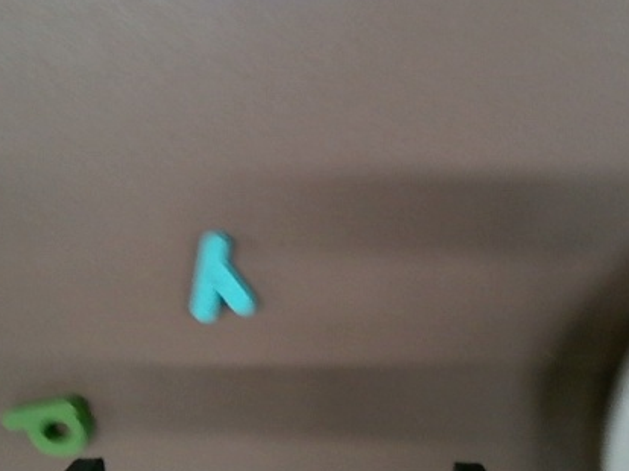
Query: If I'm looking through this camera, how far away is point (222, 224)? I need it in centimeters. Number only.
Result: 22.8
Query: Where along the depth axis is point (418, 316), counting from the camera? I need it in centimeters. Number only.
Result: 23.5
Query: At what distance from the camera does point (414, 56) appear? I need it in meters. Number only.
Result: 0.213
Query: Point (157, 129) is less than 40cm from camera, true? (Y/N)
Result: Y
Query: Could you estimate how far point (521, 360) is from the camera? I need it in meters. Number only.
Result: 0.239
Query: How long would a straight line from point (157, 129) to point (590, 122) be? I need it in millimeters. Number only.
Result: 160
